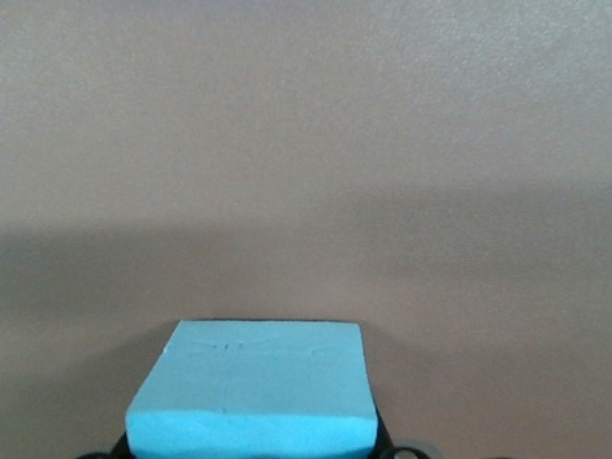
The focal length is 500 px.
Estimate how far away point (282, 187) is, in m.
0.170
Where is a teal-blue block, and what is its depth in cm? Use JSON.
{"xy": [250, 421], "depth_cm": 11.4}
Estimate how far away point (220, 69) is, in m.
0.163
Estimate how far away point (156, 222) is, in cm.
17.3
